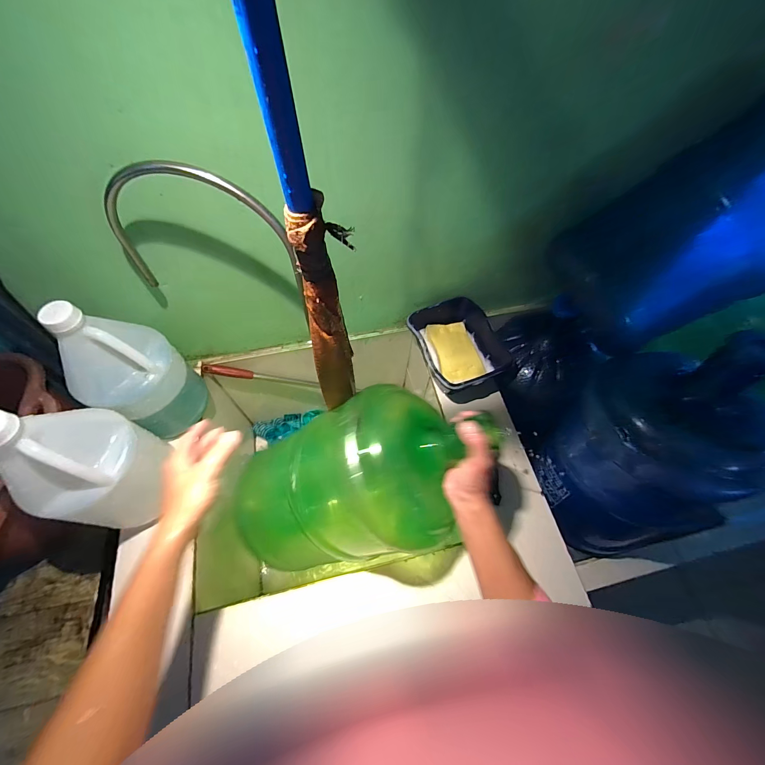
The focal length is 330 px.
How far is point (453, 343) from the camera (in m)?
0.68
